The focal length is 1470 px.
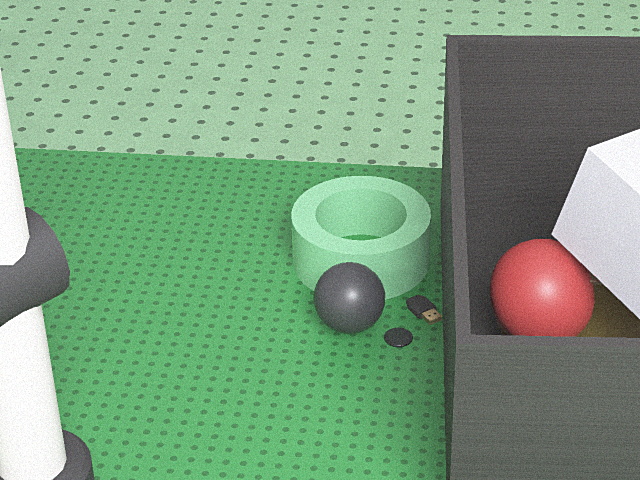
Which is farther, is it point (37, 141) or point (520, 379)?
point (37, 141)

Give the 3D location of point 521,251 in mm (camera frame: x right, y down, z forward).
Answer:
(150, 9, 1093)

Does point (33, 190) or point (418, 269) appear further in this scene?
point (33, 190)

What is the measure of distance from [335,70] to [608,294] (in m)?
1.960

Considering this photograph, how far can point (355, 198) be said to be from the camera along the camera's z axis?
1.253 m

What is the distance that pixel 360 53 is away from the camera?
3154 millimetres

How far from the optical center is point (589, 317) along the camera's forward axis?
3.596 feet

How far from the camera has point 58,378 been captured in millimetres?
1127

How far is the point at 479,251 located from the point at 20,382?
1.508 ft

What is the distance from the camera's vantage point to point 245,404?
43.25 inches

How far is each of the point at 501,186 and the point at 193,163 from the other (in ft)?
0.960

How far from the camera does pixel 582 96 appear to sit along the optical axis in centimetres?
122.7

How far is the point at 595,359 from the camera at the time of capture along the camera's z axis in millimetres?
887

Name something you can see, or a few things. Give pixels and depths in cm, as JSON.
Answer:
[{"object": "coin", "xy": [398, 337], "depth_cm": 115.6}, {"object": "ball", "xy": [349, 298], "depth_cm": 112.7}]

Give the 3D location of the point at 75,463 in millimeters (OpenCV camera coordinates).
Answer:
(-167, 152, 1001)

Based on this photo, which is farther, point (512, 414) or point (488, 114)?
point (488, 114)

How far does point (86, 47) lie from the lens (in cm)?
320.1

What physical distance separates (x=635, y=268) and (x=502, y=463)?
182 mm
